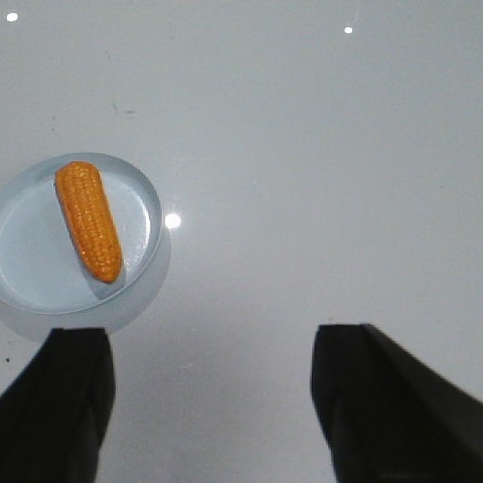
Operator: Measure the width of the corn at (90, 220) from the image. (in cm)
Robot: 4.1cm.
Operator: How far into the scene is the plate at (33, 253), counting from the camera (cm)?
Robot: 49.2cm.
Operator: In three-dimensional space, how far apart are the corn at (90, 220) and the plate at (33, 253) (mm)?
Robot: 78mm.
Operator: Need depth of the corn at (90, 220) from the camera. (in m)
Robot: 0.458m.
